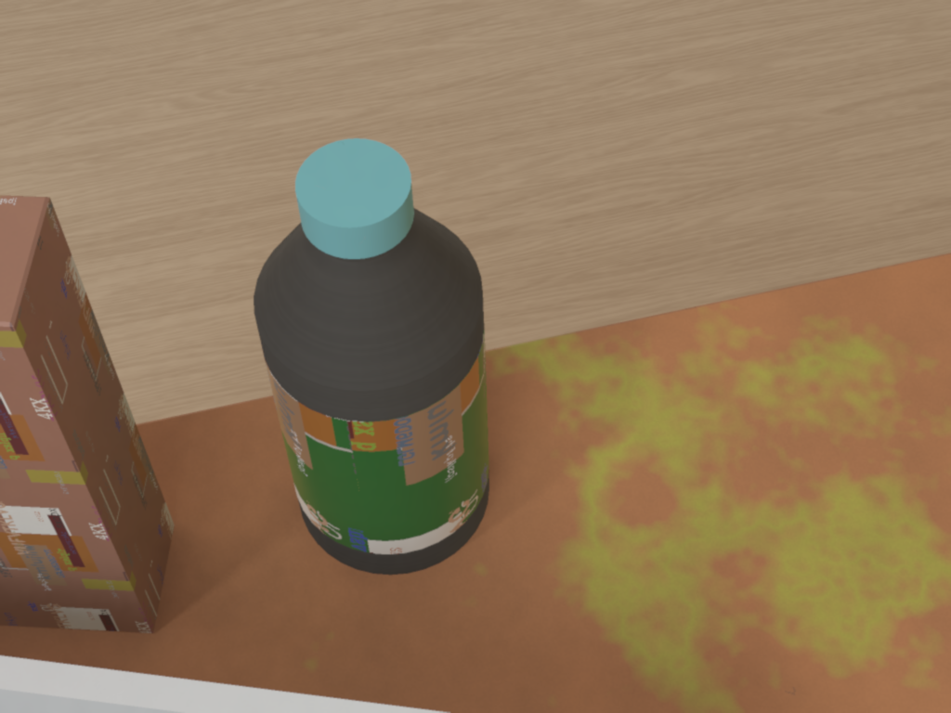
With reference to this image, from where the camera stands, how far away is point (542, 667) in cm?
50.9

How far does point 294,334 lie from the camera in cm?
43.6

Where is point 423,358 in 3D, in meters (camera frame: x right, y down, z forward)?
(-0.014, 0.001, 0.436)

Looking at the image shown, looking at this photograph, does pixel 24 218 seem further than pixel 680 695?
No

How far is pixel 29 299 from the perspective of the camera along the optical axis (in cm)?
38.5

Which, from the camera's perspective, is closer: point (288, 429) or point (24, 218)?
point (24, 218)

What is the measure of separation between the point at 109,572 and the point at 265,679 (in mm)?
63

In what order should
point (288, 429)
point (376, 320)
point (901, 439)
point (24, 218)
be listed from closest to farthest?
point (24, 218), point (376, 320), point (288, 429), point (901, 439)

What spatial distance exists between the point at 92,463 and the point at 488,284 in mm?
954

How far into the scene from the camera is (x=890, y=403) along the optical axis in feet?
1.84

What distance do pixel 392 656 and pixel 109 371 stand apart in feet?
0.43

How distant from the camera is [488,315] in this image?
136.6 cm

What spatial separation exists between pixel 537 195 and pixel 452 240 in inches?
39.18

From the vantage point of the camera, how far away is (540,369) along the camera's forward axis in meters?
0.57

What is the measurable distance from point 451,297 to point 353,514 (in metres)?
0.09

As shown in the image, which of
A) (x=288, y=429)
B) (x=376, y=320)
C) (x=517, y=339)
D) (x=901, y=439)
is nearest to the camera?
(x=376, y=320)

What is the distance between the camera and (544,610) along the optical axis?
1.705 feet

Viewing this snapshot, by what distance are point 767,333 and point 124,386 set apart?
2.803 feet

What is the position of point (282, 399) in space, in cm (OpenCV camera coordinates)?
(-5.6, 1.2, 46.3)

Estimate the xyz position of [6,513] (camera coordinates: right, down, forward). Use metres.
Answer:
(-0.133, 0.045, 0.455)

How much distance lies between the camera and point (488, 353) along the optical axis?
22.70 inches

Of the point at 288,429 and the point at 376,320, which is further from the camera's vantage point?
the point at 288,429

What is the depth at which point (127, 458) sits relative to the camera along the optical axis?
0.48 m
